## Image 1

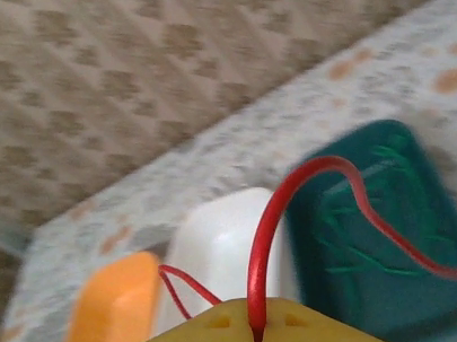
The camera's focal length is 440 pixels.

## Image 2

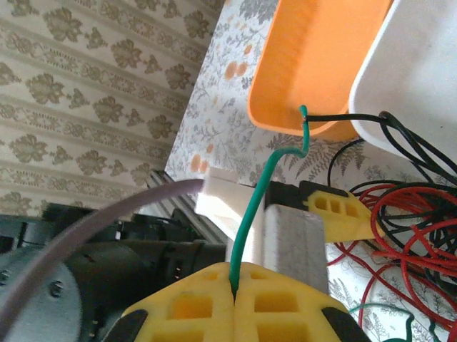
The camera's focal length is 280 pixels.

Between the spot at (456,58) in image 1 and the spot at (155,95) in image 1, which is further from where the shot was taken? the spot at (155,95) in image 1
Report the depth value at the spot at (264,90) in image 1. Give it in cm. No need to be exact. 76 centimeters
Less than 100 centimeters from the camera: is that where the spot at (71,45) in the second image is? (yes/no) yes
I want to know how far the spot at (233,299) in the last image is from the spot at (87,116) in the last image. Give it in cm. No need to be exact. 70 centimeters
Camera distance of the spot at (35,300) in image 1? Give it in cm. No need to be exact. 85 centimeters
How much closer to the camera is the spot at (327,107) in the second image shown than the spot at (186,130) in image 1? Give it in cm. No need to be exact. 48 centimeters
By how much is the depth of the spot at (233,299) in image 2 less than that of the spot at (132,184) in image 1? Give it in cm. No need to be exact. 80 centimeters
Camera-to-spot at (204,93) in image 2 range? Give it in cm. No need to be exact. 63 centimeters
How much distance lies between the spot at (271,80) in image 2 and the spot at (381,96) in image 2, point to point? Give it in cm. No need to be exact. 18 centimeters
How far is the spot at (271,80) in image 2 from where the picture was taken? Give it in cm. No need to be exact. 40 centimeters
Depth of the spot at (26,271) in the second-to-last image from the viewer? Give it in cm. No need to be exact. 94 centimeters
